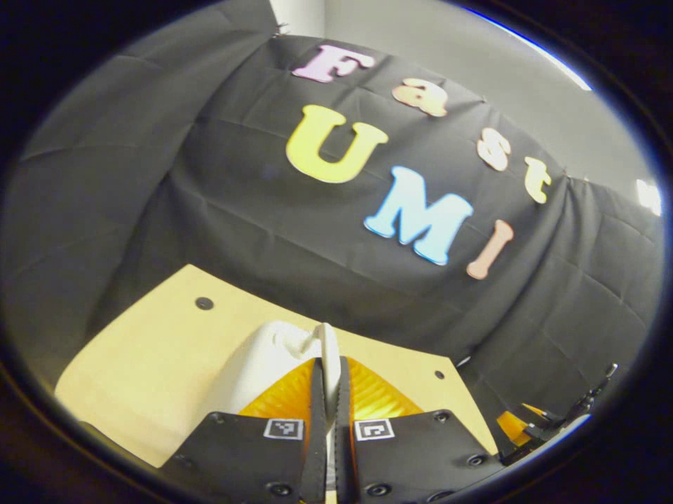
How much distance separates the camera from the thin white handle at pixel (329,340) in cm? 13.1 cm
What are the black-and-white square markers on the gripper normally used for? Helping a camera track the gripper's fingers
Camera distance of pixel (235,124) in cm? 76.2 cm
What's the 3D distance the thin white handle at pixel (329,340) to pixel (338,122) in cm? 94.4 cm
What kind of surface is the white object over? A light tan tabletop
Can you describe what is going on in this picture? A gripper with two orange-yellow ribbed fingers is closed around part of a white object over a light tan table. Behind the table hangs a black cloth with large colourful letters on it. The view is round and curved, with dark edges, as if taken through a fisheye lens.
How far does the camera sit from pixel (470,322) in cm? 91.1 cm
